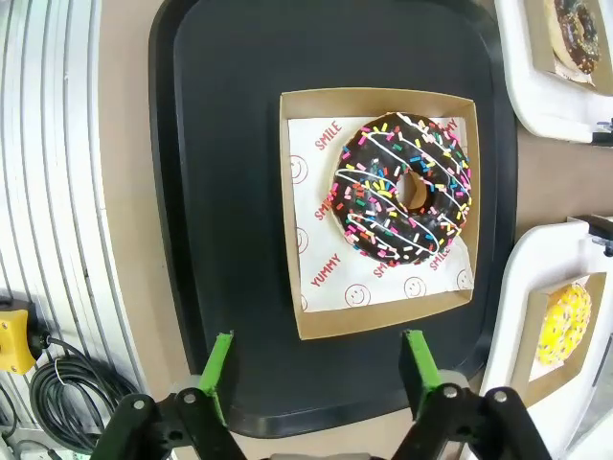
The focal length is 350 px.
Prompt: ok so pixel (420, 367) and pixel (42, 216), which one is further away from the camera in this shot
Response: pixel (42, 216)

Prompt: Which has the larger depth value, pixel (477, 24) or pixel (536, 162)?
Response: pixel (536, 162)

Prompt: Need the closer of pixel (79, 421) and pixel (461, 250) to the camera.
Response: pixel (461, 250)

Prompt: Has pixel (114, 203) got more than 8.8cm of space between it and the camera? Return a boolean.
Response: true

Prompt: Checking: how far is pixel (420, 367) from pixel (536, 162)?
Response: roughly 20.2cm

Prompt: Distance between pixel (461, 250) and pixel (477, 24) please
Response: roughly 15.6cm

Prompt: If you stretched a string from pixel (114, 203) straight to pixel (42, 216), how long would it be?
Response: roughly 20.9cm

